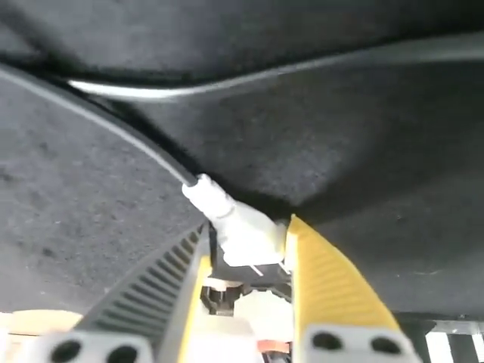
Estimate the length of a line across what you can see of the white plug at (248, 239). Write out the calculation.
Actual span ≈ 3.7 cm
Edge pixels: (193, 203), (281, 261)
Apparent span = sqrt((281 - 193)^2 + (261 - 203)^2) = 105 px
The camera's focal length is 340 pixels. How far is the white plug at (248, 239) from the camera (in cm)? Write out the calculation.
Depth = focal length * actual span / apparent span = 340 * 3.7 / 105 = 12.0 cm
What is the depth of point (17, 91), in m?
0.09
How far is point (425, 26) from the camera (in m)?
0.07
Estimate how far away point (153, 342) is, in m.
0.08
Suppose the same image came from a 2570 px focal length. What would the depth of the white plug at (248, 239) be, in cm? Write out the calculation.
Depth = focal length * actual span / apparent span = 2570 * 3.7 / 105 = 90.6 cm
